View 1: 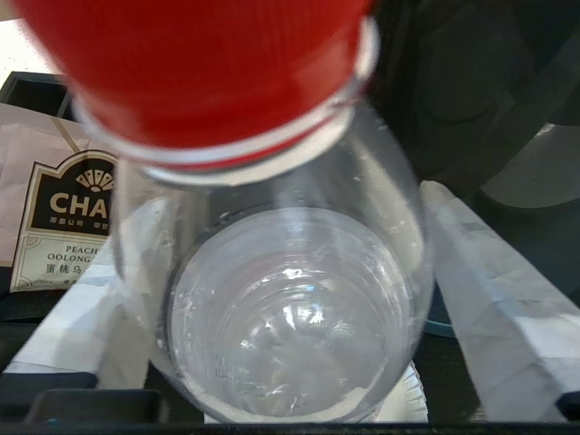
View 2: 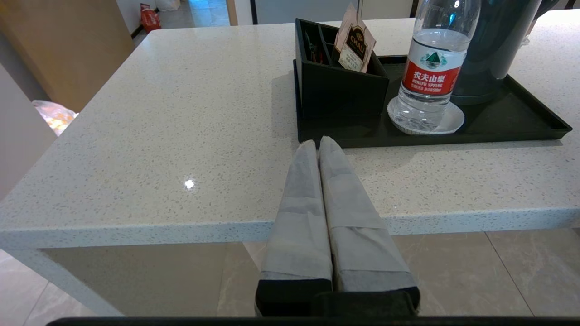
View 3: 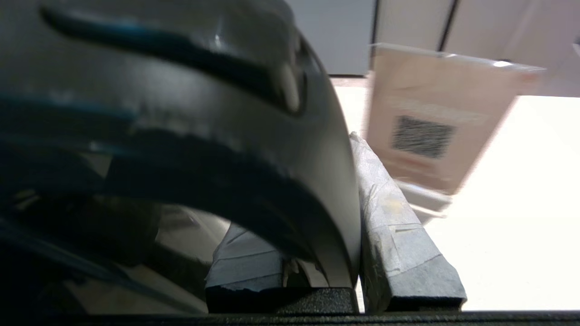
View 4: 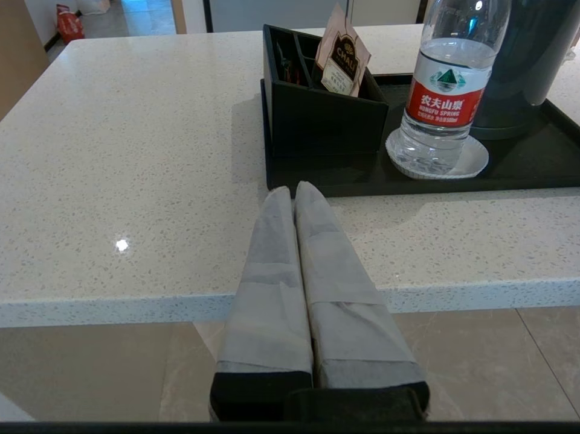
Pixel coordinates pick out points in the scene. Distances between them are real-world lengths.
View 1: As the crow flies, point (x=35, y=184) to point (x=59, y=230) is 0.9 inches.
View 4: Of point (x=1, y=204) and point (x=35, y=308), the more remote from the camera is point (x=1, y=204).
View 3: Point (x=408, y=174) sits 10.8 inches from the camera.
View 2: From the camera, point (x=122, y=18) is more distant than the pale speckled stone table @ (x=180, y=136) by 80.5 inches.
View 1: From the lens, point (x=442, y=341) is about 8.4 inches away.
